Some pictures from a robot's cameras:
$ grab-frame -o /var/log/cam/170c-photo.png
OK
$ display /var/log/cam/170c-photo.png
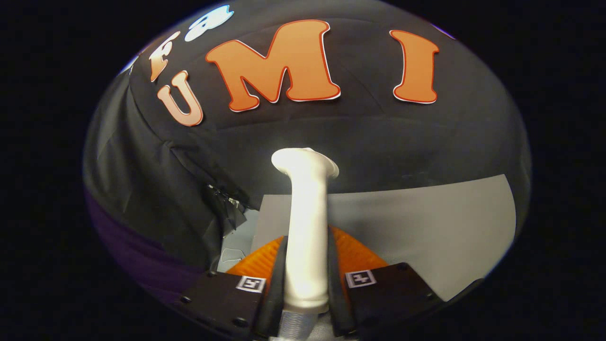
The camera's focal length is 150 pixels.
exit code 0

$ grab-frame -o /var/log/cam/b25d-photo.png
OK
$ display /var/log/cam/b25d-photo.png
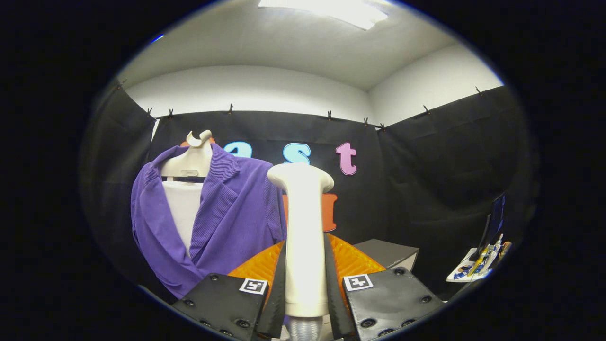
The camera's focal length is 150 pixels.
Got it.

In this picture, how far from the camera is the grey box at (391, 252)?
54.8 cm

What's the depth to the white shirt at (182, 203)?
25.7 cm

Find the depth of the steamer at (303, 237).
11.5 cm

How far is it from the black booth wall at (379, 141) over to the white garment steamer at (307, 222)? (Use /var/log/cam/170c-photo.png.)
46.5 cm

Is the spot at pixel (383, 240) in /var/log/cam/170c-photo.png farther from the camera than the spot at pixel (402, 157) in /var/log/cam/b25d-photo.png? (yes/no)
No

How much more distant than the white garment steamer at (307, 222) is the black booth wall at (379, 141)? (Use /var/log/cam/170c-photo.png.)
35.7 cm

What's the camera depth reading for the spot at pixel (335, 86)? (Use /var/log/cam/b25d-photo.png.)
183.0 cm

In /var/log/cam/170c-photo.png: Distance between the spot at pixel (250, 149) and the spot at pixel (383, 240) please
57.9 cm

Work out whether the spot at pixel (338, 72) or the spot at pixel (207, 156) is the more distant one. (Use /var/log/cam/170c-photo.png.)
The spot at pixel (207, 156)

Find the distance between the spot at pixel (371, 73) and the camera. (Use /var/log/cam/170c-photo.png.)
29.0 cm

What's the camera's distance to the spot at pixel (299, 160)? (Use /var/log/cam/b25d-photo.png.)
102.7 cm

